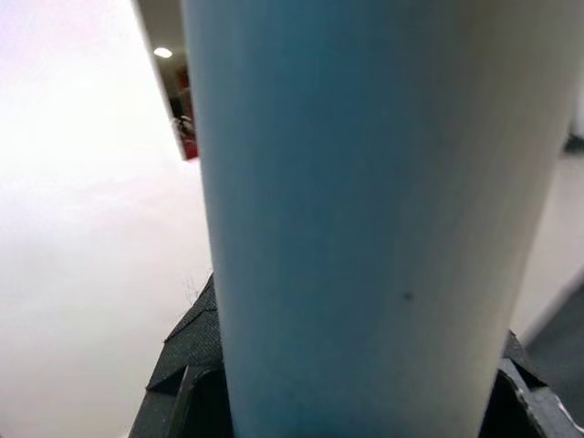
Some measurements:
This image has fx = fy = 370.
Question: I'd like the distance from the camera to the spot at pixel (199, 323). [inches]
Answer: 3.0 in

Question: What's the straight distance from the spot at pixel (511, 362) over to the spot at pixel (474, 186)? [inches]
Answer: 1.6 in

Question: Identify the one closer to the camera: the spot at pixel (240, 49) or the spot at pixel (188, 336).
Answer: the spot at pixel (240, 49)

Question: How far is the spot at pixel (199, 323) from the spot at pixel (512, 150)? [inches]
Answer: 2.5 in

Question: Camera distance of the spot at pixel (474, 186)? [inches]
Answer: 2.0 in

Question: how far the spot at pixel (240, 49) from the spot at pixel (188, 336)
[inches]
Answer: 2.1 in

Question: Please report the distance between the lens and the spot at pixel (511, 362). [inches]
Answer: 2.7 in

